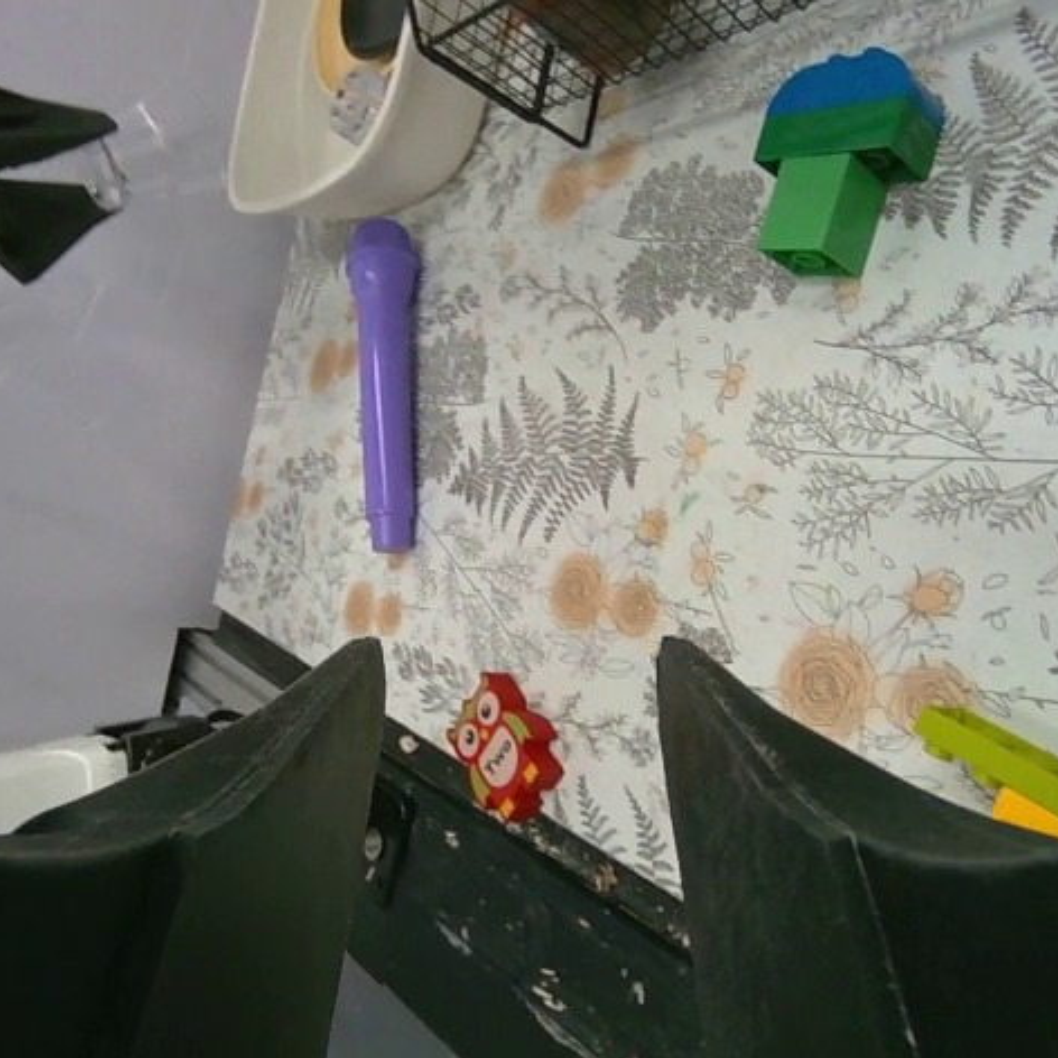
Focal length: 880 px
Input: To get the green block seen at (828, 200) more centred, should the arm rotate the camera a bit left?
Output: no
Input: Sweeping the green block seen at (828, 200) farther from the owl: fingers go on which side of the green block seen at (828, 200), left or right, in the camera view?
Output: left
